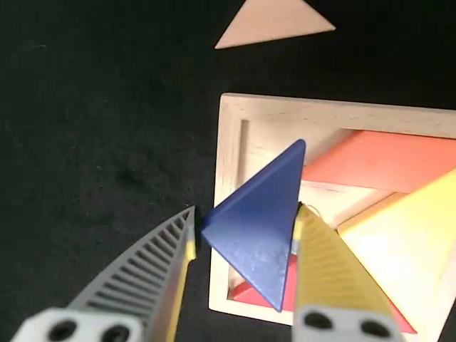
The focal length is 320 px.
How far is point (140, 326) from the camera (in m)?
0.071
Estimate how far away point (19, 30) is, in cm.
15.7
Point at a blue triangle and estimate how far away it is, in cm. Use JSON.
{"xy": [247, 228], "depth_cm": 11.9}
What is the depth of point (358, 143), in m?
0.137
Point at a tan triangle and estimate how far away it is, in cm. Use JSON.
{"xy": [261, 21], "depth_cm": 12.9}
